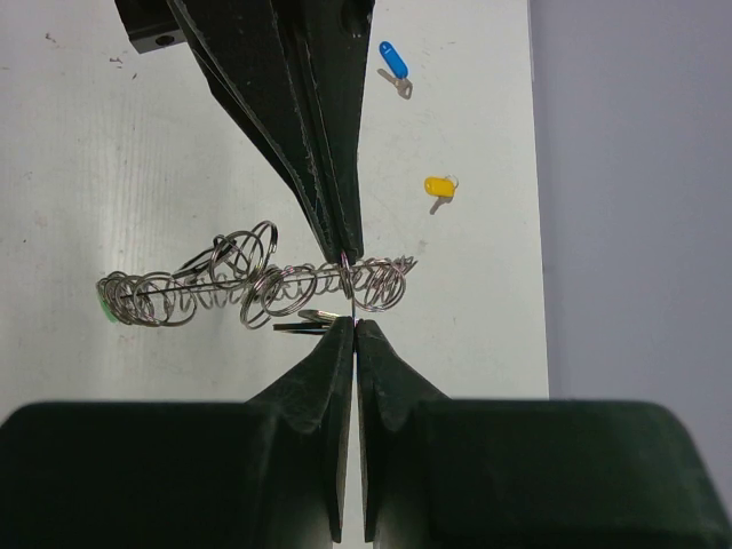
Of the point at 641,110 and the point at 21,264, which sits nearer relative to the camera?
the point at 21,264

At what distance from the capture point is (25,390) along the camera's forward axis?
0.29m

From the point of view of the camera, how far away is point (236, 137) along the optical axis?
40.3 centimetres

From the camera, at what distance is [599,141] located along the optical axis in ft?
2.14

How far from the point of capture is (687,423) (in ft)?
1.79

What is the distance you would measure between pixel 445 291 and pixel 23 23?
0.46 m

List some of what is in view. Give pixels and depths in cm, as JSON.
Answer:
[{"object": "yellow key", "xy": [438, 185], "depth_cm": 56.7}, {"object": "blue key", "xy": [392, 55], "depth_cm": 53.5}]

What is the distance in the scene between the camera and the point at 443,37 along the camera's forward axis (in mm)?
602

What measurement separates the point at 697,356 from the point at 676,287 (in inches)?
3.39

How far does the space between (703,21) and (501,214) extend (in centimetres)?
33.5

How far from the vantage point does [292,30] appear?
0.335 ft

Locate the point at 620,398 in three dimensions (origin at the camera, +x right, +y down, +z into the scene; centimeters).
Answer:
(35.0, 17.1, 60.9)

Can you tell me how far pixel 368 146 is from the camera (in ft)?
1.65

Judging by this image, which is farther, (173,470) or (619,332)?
(619,332)

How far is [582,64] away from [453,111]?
25.2 cm

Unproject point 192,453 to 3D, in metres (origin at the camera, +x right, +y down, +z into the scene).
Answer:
(-0.012, 0.013, 0.031)

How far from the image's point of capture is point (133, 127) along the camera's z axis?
351 mm

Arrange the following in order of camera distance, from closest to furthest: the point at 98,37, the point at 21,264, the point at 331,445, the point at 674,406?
the point at 331,445
the point at 21,264
the point at 98,37
the point at 674,406
